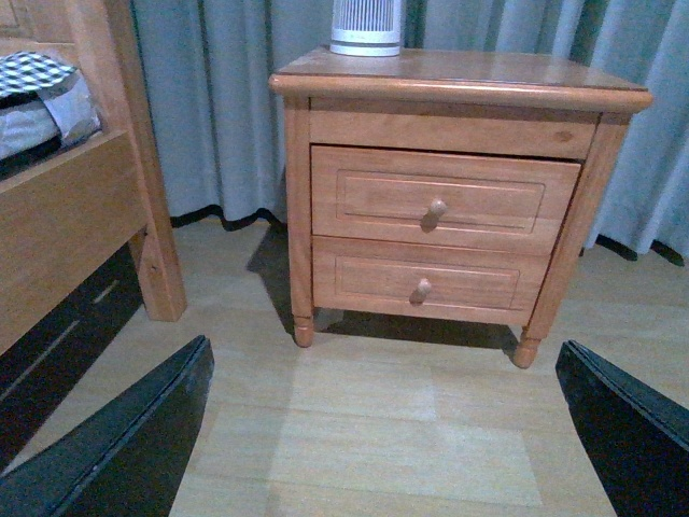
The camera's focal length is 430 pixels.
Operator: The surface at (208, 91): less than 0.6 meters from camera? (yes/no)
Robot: no
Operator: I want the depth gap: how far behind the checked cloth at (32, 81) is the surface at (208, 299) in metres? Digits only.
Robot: 0.402
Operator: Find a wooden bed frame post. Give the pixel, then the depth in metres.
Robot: (140, 162), 0.664 meters
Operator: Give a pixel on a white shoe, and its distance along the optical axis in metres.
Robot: not in frame
